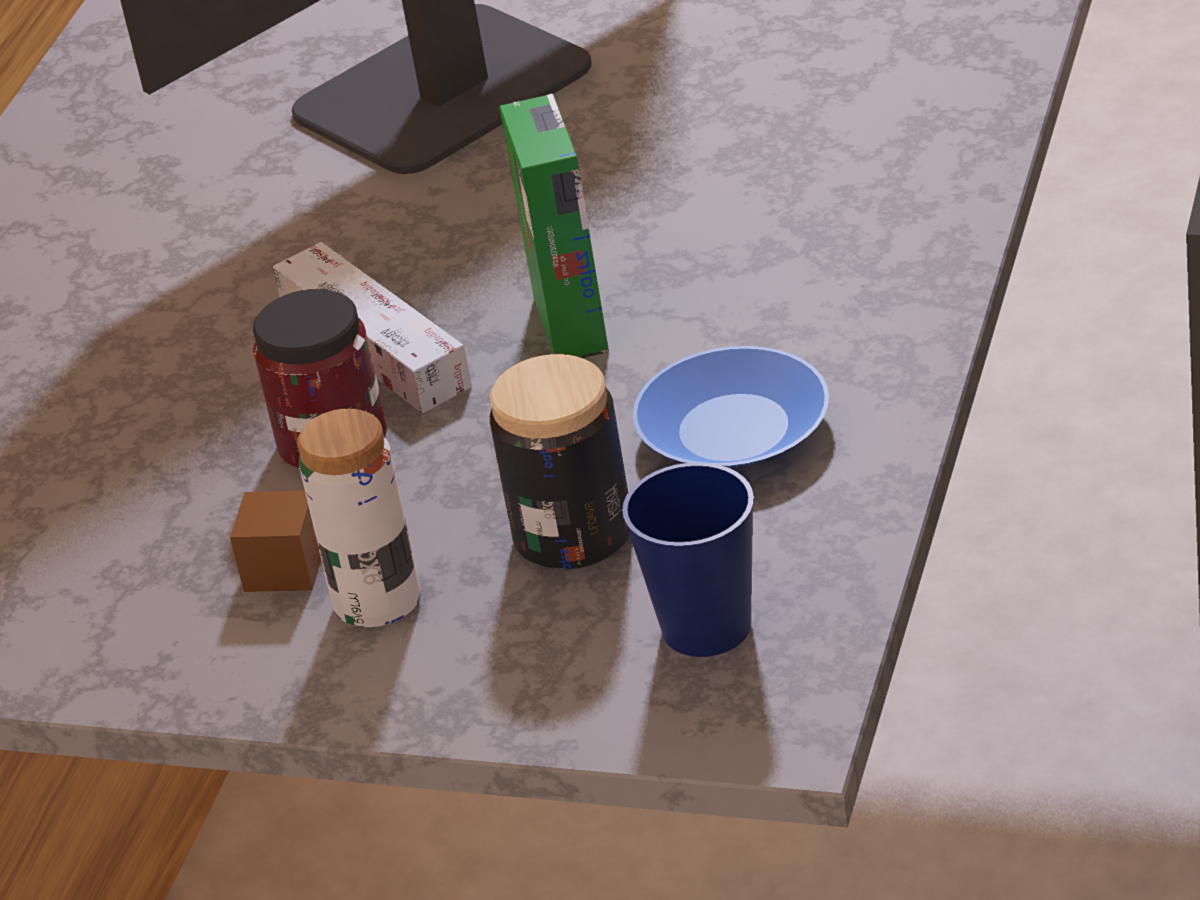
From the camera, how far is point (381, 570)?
2272 mm

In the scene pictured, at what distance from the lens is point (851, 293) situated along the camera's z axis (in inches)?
100.15

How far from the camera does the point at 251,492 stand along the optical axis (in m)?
2.365

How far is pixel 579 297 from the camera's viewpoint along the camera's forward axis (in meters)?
2.491

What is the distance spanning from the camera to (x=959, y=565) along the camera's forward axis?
3.604m

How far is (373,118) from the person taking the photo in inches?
110.99

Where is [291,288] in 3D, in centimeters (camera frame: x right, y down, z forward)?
(-23.8, -12.5, 259.7)

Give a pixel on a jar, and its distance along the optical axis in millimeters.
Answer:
(559,461), 2264 millimeters

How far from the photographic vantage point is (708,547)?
2.166 m

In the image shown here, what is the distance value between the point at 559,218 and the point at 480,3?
57.3cm

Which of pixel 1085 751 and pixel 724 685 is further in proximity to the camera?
pixel 1085 751

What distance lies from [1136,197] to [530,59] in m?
1.436

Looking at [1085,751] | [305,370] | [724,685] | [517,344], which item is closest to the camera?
[724,685]

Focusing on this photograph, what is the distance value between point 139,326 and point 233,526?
1.159 feet

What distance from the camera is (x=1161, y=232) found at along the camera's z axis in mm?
4042

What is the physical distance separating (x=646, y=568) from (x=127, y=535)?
0.435 m

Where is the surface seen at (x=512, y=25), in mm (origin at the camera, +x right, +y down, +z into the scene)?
(-76, -367, 2910)

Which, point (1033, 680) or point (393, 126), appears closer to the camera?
point (393, 126)
